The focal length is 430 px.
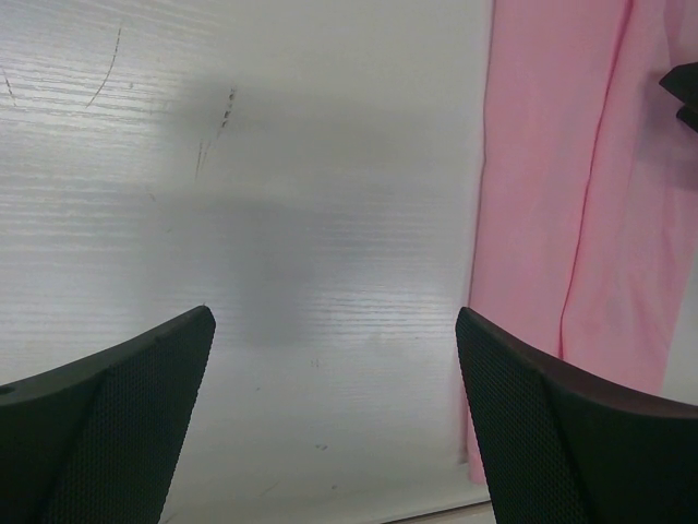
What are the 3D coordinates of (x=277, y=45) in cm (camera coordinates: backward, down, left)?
(-21.2, -11.0, 3.6)

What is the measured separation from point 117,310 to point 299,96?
0.148 meters

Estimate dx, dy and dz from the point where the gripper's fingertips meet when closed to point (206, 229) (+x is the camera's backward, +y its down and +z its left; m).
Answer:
(-0.078, -0.036, 0.070)

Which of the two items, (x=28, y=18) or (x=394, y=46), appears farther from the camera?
(x=394, y=46)

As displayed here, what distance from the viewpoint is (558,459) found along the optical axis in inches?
2.97

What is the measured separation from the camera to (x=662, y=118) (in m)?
0.309

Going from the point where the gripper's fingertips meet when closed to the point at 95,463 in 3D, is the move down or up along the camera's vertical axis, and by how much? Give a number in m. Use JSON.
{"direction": "down", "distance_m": 0.021}

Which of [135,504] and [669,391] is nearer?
[135,504]

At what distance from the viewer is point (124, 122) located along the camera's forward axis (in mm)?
201

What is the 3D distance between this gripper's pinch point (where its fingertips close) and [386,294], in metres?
0.129

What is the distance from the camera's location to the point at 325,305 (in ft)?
0.865

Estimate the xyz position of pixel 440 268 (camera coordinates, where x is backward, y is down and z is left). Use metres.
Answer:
(-0.282, 0.001, -0.060)

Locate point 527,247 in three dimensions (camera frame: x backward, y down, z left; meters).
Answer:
(-0.299, -0.013, -0.125)

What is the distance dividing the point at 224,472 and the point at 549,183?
0.288 metres

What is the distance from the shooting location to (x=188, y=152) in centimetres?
21.4

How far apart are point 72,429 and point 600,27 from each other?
13.08 inches

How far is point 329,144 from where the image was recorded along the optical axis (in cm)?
23.6

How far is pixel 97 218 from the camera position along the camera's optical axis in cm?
20.9

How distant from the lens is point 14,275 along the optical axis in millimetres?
204

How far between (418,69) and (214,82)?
111 mm

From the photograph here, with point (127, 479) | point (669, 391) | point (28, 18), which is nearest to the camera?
point (127, 479)

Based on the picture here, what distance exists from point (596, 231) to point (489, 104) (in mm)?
137

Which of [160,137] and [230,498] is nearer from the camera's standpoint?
[160,137]

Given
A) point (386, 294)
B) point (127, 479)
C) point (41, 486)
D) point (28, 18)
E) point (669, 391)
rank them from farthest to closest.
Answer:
point (669, 391) → point (386, 294) → point (28, 18) → point (127, 479) → point (41, 486)

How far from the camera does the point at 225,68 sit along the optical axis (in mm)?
208

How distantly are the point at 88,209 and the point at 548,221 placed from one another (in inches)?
11.08

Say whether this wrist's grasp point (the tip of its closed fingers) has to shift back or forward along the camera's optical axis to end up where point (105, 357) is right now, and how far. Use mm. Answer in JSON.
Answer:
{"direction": "back", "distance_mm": 52}
